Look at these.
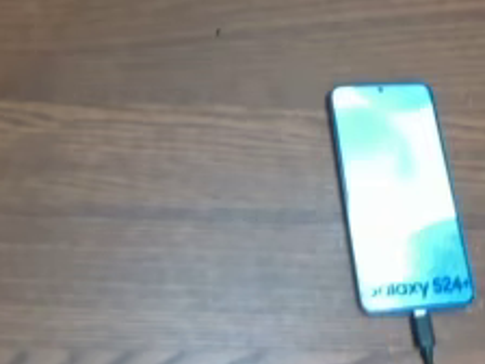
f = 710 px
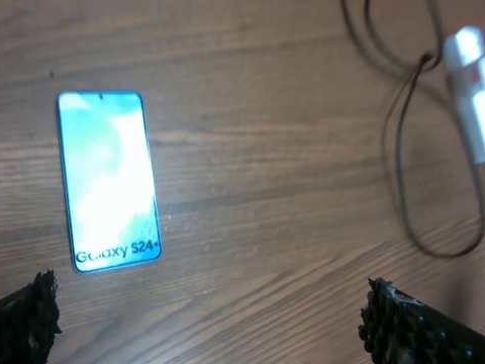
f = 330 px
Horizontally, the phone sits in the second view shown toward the left.
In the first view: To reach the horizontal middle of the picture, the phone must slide left.
